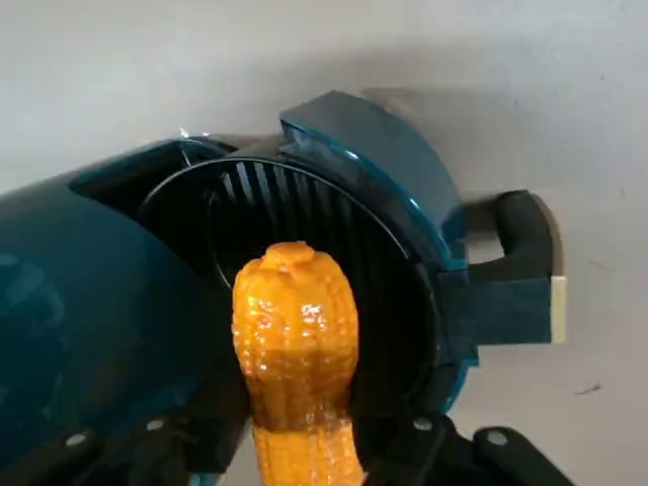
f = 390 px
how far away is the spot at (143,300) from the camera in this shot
17.9 cm

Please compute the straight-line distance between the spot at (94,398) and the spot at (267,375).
7.8 cm

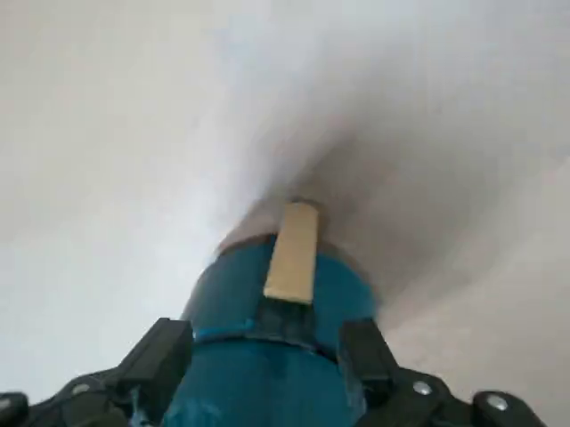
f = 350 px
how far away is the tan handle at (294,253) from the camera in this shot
28.4 cm

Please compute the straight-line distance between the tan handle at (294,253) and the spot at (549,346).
37.5 cm

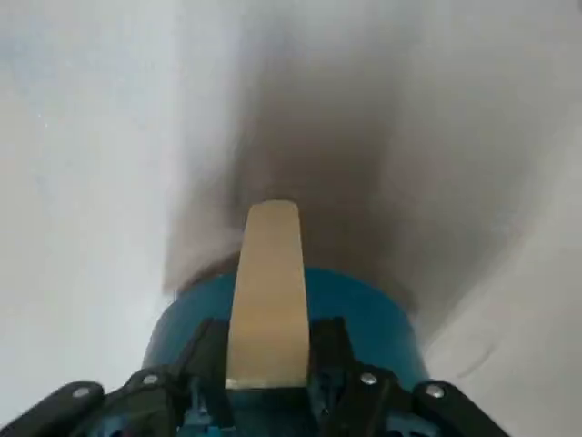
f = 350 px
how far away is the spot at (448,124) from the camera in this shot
21.8 cm

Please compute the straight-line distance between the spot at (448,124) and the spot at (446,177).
3.8 cm

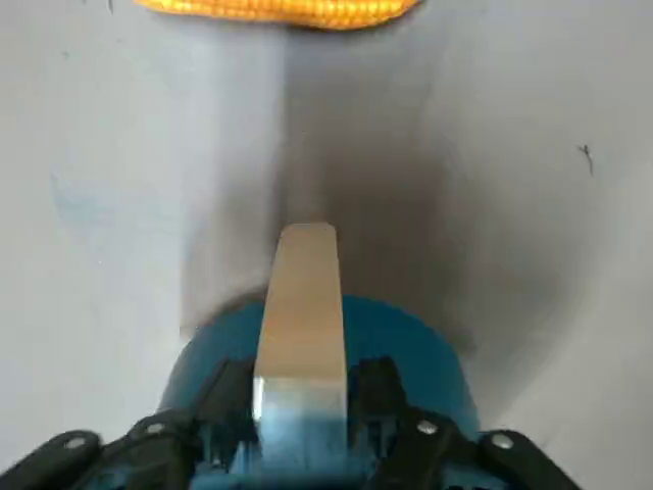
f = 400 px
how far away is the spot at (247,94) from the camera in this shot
20.5 cm

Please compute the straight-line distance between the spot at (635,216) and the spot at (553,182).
6.4 cm

